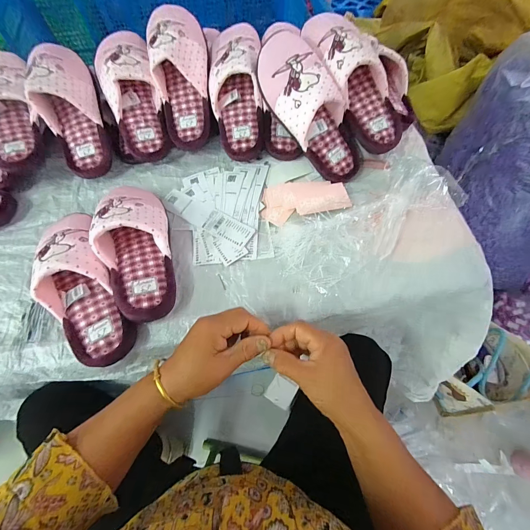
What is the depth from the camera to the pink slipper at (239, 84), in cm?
51.7
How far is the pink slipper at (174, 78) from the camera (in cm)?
51.6
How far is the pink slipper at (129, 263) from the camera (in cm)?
44.2
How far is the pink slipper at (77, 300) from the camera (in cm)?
40.6
